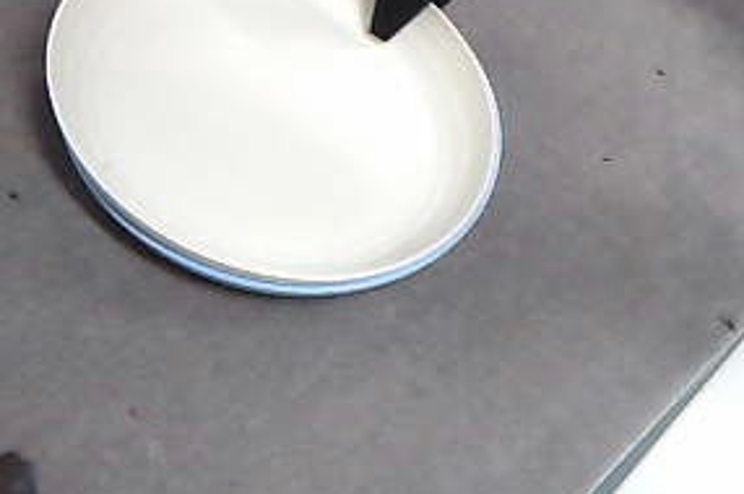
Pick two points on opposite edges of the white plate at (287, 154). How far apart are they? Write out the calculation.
Real size ≈ 20.6 cm
Edges: (55, 16), (485, 200)
Apparent size = √((485 - 55)² + (200 - 16)²) = 468 px
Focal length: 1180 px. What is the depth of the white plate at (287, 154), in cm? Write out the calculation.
Distance = focal length · real size / apparent size = 1180 · 20.6 / 468 = 51.9 cm
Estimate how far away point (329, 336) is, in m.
0.502
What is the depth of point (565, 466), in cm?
50.1
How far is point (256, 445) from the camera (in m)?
0.463
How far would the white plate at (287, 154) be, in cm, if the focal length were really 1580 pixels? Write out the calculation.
Distance = focal length · real size / apparent size = 1580 · 20.6 / 468 = 69.5 cm
